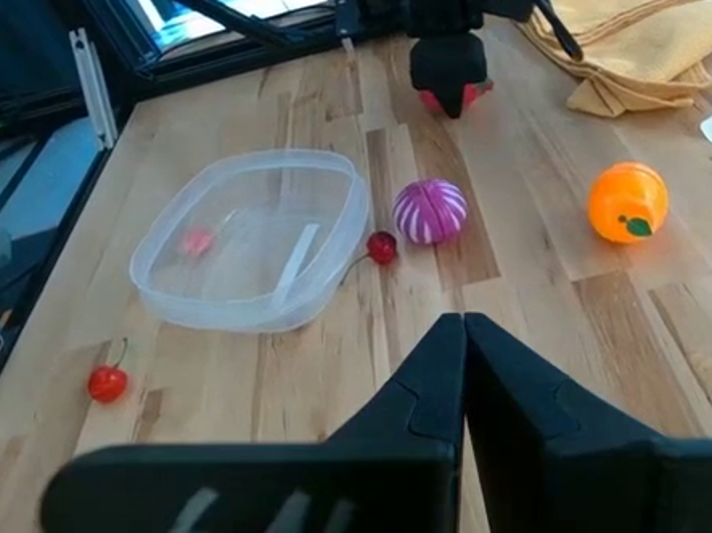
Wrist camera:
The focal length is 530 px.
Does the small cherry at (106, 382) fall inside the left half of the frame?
Yes.
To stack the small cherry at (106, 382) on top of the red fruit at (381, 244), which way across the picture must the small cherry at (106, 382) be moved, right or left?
Right.
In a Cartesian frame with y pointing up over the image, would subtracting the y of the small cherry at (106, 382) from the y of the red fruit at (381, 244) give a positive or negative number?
Positive.
